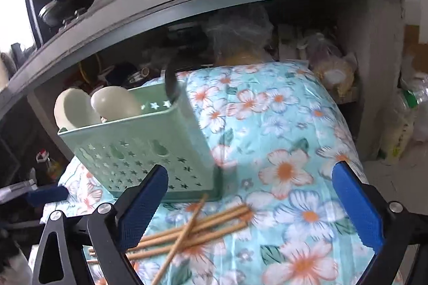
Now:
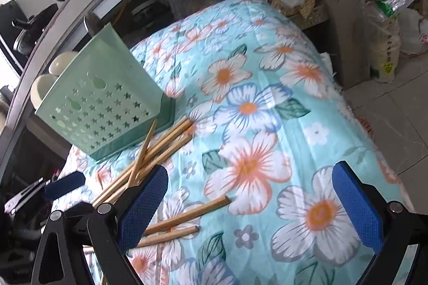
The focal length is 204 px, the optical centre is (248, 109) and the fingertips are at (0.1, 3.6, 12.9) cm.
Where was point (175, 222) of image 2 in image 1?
out of view
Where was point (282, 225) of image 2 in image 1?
out of view
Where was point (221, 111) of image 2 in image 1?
[282, 210]
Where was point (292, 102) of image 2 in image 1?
[348, 220]
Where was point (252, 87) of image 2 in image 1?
[315, 196]
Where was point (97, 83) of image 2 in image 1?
[157, 149]
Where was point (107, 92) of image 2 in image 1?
[165, 159]
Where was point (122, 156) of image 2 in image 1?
[158, 214]
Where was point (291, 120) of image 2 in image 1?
[345, 236]
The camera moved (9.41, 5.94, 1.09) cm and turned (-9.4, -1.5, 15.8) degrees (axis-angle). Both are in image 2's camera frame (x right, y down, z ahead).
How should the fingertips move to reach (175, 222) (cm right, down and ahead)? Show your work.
In image 1: out of view, so can't triangulate
Estimated depth ≈ 14.7 cm
Right of the camera ≈ -6.3 cm
Down from the camera ≈ 9.7 cm
From the fingertips = (right, down, depth) - fingertips = (-6.3, 9.7, 14.7) - (0.1, 3.6, 12.9) = (-6.4, 6.1, 1.8) cm
Is that point where the fingertips would close? no
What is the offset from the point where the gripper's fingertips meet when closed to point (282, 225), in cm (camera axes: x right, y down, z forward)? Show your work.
In image 1: out of view, so can't triangulate
Estimated depth ≈ 11.6 cm
Right of the camera ≈ 2.2 cm
Down from the camera ≈ 7.6 cm
From the fingertips = (right, down, depth) - fingertips = (2.2, 7.6, 11.6) - (0.1, 3.6, 12.9) = (2.1, 4.0, -1.3) cm
Is that point where the fingertips would close? no
